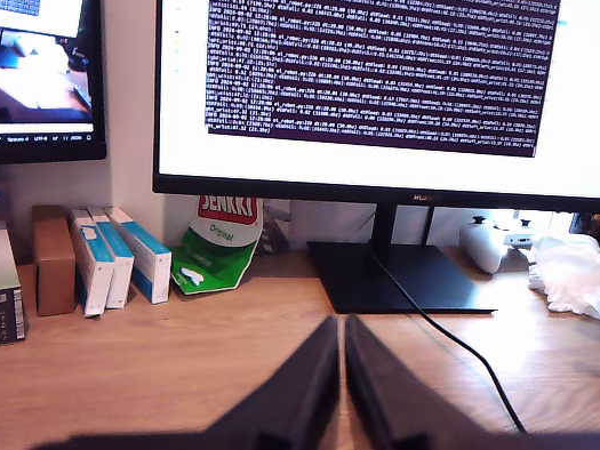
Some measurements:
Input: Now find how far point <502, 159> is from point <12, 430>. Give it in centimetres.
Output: approximately 49.3 centimetres
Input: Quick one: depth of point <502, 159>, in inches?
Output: approximately 21.5 inches
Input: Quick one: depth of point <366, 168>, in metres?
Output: approximately 0.525 metres
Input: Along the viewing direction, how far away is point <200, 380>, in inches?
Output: approximately 15.9 inches
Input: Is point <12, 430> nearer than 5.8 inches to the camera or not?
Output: no
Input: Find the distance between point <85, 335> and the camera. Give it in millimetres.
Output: approximately 449 millimetres
